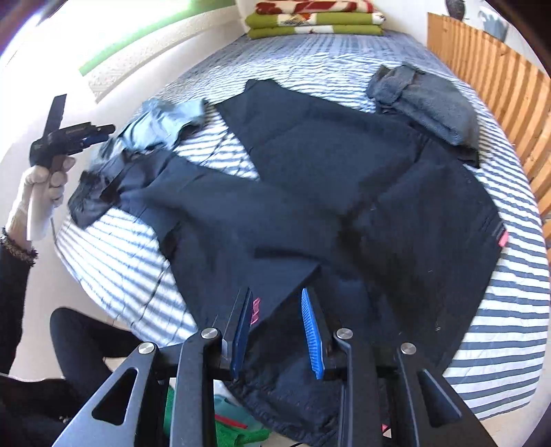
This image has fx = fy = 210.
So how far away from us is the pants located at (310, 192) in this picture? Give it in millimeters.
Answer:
269 millimeters.
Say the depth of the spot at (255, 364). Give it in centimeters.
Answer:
About 19.3 centimeters from the camera.
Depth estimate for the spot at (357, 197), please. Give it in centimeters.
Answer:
Its depth is about 24.6 centimeters.
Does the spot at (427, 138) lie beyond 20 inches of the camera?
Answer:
no
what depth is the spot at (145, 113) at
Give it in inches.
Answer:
Its depth is about 19.0 inches.
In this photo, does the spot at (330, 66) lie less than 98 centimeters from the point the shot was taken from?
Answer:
yes
